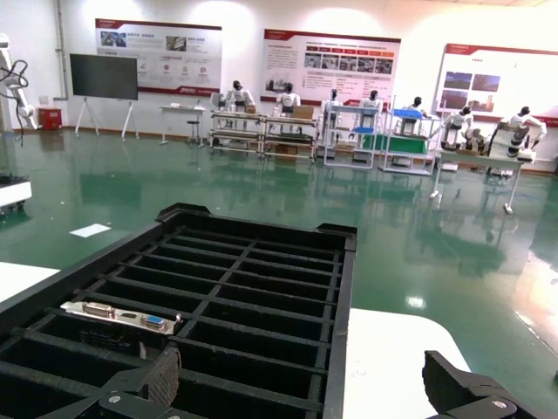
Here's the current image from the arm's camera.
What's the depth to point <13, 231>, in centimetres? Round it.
255

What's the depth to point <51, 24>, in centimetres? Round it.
627

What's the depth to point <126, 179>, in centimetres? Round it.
423

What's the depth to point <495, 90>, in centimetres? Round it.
605

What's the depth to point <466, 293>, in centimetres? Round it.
233

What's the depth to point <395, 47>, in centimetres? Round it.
614

